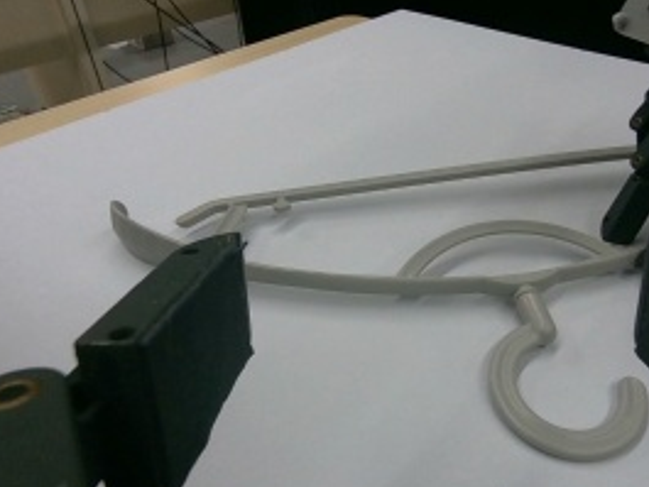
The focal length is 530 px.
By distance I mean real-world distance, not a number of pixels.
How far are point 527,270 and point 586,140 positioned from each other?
0.541ft

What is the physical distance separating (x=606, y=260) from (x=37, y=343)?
276 mm

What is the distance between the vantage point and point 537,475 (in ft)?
0.61

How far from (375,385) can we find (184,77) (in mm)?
446

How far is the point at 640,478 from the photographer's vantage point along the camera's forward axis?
7.14 inches

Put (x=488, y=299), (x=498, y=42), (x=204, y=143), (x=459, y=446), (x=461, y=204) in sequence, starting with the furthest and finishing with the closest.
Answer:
1. (x=498, y=42)
2. (x=204, y=143)
3. (x=461, y=204)
4. (x=488, y=299)
5. (x=459, y=446)

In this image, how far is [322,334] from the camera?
0.25 metres

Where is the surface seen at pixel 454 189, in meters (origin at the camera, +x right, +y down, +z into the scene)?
(0.085, -0.035, 0.338)

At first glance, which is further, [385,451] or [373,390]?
[373,390]

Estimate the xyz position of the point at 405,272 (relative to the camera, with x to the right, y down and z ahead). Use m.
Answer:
(0.042, 0.015, 0.269)

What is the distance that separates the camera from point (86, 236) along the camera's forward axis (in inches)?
12.84

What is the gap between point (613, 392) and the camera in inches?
8.27

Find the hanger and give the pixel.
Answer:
(373, 282)

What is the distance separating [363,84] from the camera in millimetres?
482

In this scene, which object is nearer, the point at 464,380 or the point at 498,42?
the point at 464,380

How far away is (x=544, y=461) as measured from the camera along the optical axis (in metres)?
0.19

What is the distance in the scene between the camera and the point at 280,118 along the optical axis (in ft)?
1.43

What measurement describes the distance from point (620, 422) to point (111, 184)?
0.33 metres
